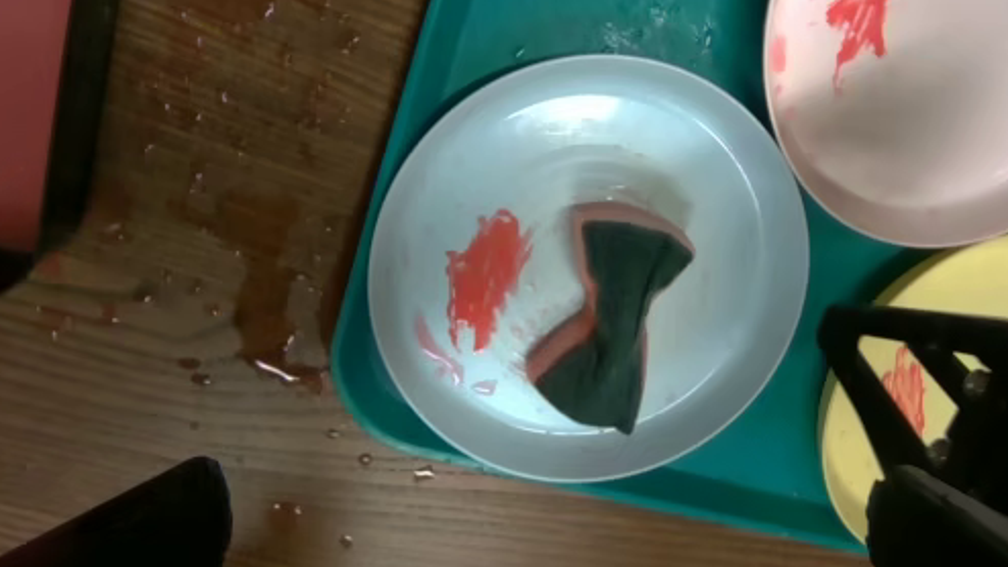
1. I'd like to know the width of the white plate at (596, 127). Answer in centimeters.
approximately 18.8 centimeters
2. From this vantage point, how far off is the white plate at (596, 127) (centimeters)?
approximately 27.6 centimeters
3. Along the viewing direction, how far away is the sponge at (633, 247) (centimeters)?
approximately 26.5 centimeters
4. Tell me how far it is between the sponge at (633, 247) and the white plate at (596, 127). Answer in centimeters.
approximately 5.3 centimeters
